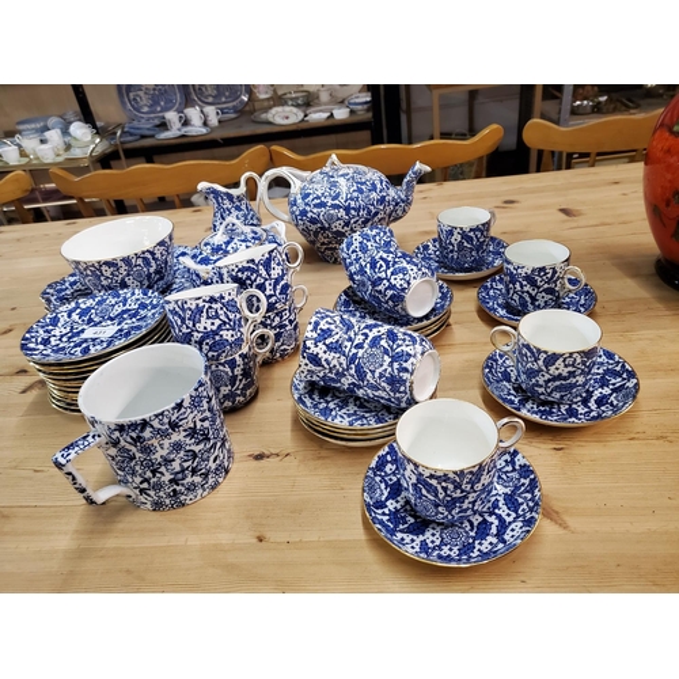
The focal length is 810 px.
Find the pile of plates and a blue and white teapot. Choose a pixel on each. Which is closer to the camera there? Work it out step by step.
Pile of plates: pixel (91, 338), depth ≈ 80.8 cm
Blue and white teapot: pixel (340, 201), depth ≈ 94.5 cm
Depths: 80.8 < 94.5
Closer to the camera: pile of plates
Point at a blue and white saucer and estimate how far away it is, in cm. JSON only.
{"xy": [461, 534], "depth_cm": 63.8}
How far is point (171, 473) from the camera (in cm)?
66.9
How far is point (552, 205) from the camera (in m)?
1.09
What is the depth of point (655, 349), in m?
0.79
